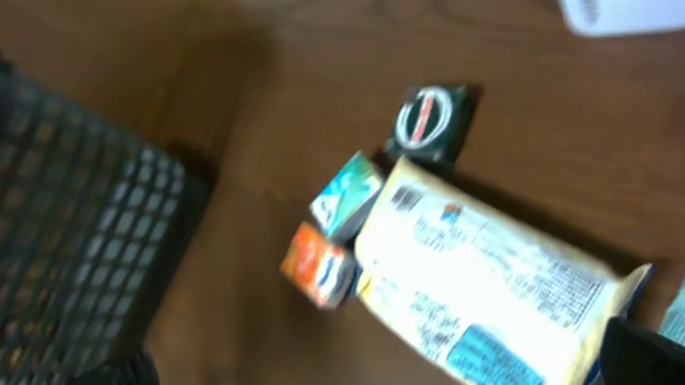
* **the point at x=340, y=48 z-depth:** 53 centimetres
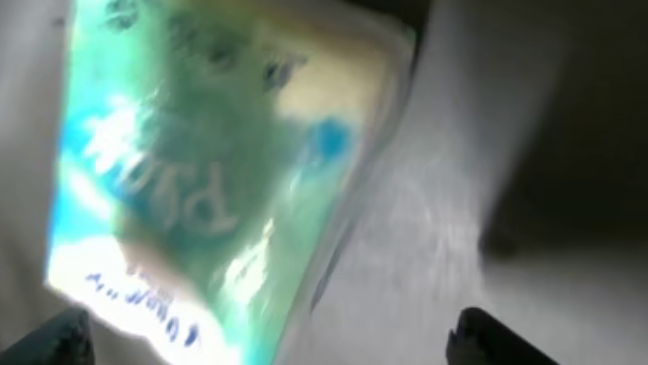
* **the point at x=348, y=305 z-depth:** 12 centimetres
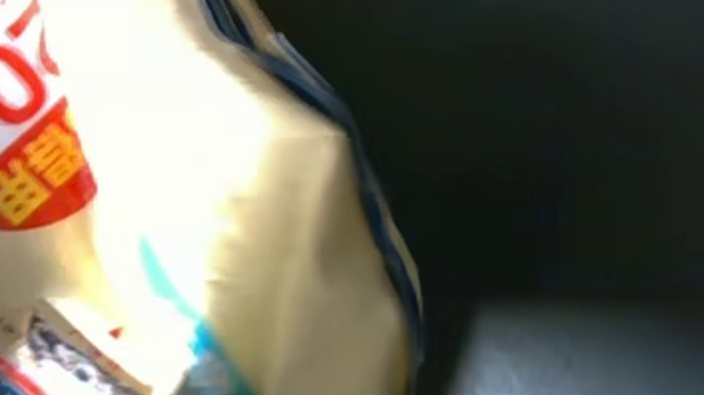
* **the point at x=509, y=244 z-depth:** 11 centimetres
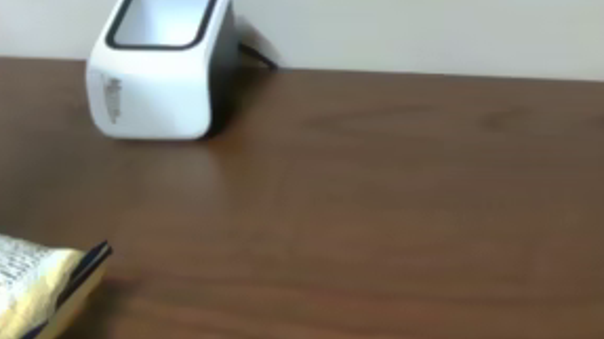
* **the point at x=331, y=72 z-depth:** 61 centimetres
